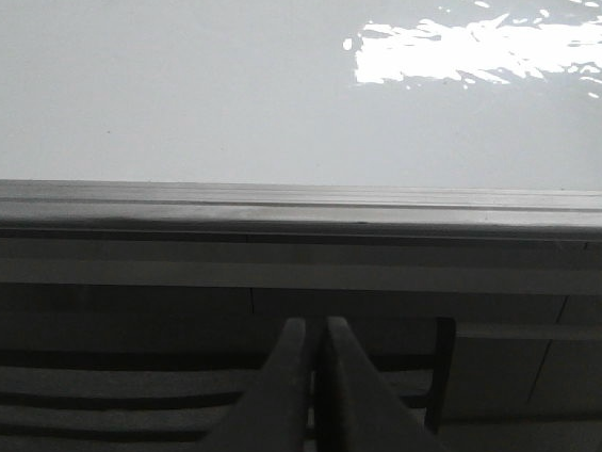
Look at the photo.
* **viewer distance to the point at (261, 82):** 25.4 cm
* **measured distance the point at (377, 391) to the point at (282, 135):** 18.2 cm
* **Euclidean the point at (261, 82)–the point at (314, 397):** 18.3 cm
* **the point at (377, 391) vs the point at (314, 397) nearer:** the point at (377, 391)
